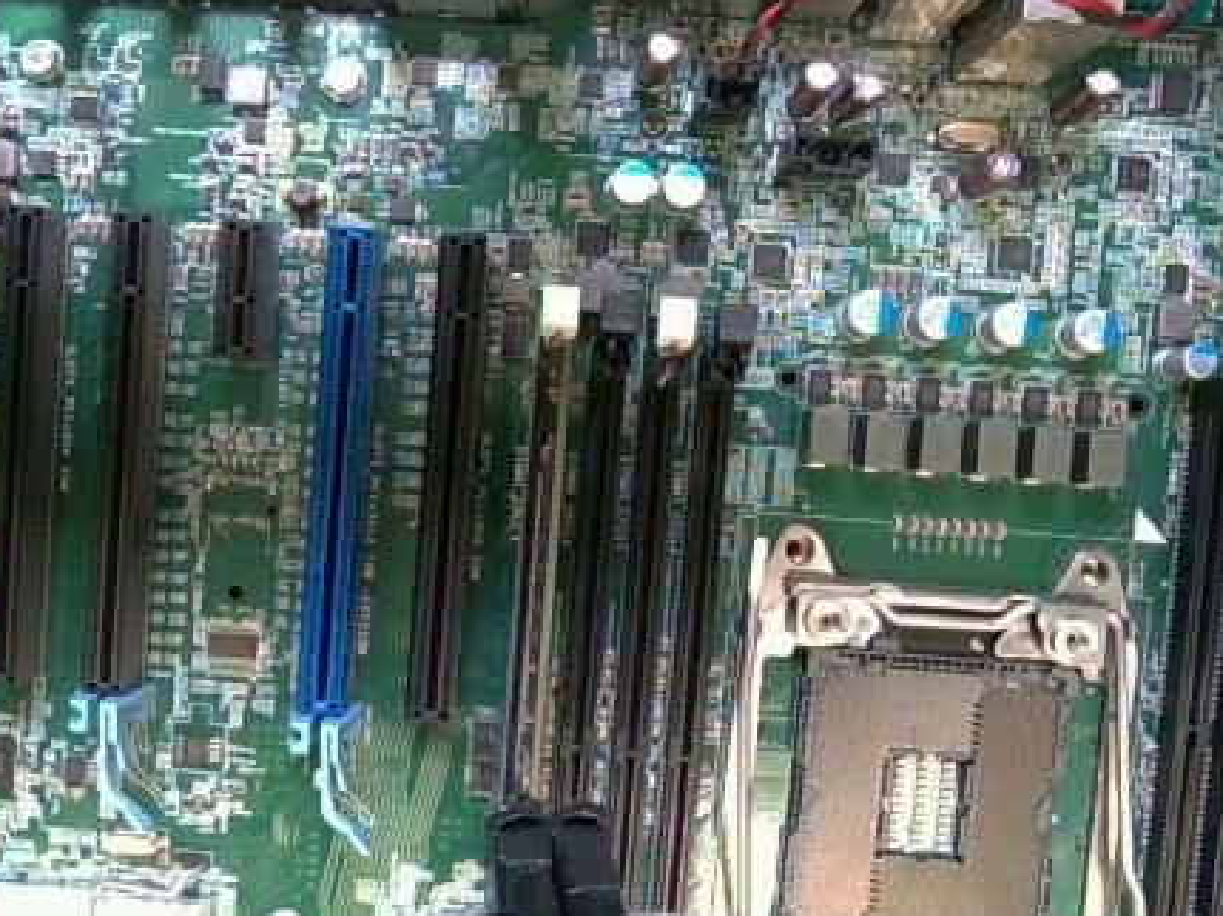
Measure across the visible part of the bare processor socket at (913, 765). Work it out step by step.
True size: about 6.3 cm
Edges: (792, 765), (1133, 765)
Apparent size = 1133 - 792 = 341 px
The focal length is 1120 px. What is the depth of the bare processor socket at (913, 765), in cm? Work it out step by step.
Distance = focal length * true size / apparent size = 1120 * 6.3 / 341 = 20.7 cm
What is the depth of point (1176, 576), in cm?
21.1
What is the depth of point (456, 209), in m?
0.213
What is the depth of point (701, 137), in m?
0.211
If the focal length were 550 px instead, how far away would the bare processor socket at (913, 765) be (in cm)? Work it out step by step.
Distance = focal length * true size / apparent size = 550 * 6.3 / 341 = 10.2 cm
